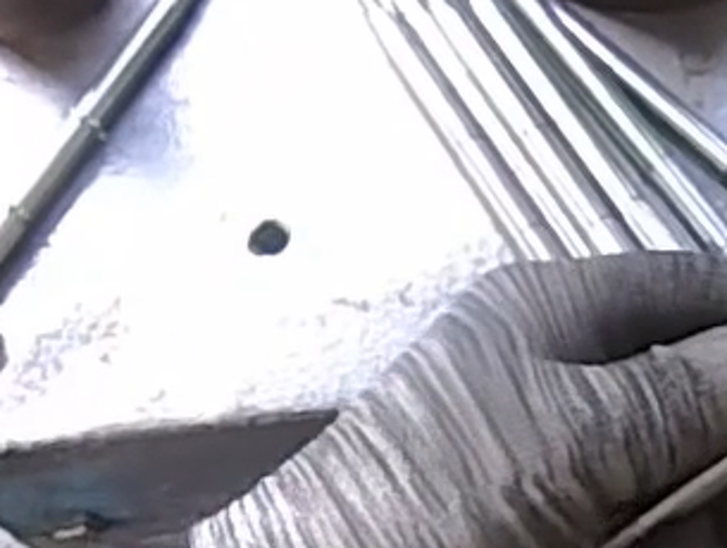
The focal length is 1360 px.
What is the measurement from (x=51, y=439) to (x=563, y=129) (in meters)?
0.191

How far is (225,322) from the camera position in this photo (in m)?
0.454

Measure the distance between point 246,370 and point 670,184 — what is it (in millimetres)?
150

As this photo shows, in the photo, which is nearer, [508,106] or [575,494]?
[575,494]

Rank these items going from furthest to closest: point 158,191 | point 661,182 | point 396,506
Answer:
point 158,191 > point 661,182 > point 396,506

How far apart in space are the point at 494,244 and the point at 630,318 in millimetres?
142

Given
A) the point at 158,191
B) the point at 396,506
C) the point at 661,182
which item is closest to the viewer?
the point at 396,506

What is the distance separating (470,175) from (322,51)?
0.077 meters

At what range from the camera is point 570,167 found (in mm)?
439

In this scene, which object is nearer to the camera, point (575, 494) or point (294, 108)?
point (575, 494)

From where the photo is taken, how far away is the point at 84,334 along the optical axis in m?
0.460

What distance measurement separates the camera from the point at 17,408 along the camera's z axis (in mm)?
451

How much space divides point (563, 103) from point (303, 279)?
0.343ft

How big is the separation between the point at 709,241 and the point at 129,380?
0.630ft

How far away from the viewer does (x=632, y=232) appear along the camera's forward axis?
425mm

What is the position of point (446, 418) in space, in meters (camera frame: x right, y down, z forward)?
(0.017, 0.030, 0.282)

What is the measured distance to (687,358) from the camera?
0.966ft

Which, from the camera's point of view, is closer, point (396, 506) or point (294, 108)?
point (396, 506)

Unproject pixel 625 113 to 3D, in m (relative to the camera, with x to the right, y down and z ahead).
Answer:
(0.088, -0.054, 0.452)

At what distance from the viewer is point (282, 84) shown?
49.2 centimetres

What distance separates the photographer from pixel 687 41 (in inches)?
18.88

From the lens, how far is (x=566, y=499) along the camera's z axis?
27.9cm

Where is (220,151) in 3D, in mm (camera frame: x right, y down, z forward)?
(-50, -43, 486)
